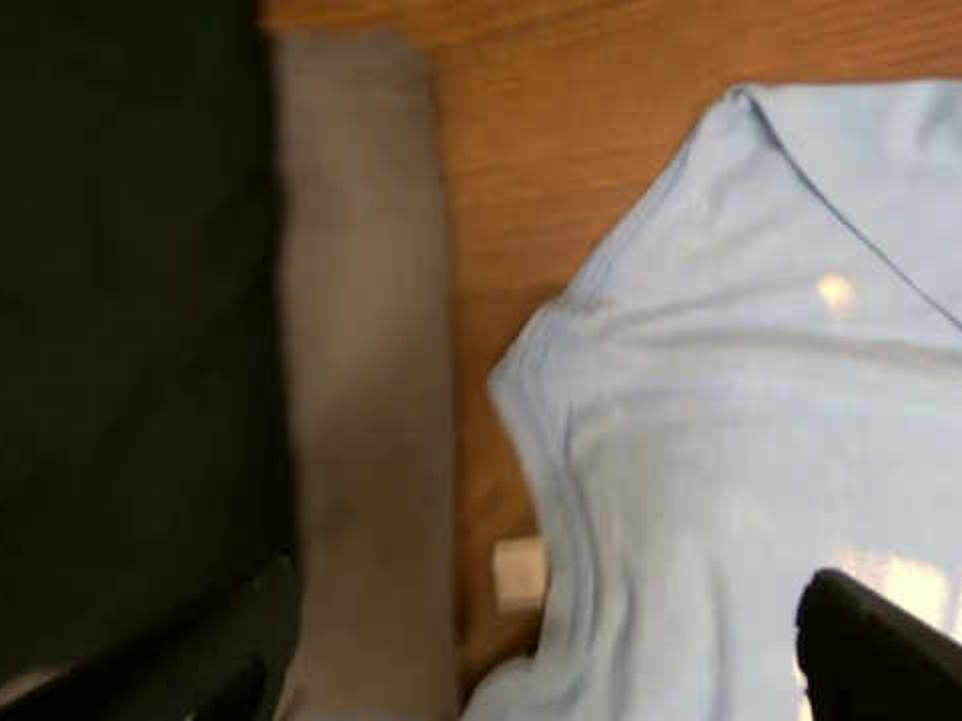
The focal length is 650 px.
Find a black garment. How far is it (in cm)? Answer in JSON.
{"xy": [99, 459], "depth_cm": 20.7}
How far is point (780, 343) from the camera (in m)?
0.293
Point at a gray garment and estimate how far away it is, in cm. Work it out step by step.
Location: (365, 223)
Edge pixels: (287, 375), (449, 374)
Apparent size = √((449 − 287)² + (375 − 374)²) = 162 px
True size ≈ 6.1 cm
Depth = focal length × true size ÷ apparent size = 650 × 6.1 ÷ 162 = 24.5 cm
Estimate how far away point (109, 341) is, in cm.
20.9
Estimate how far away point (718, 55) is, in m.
0.300
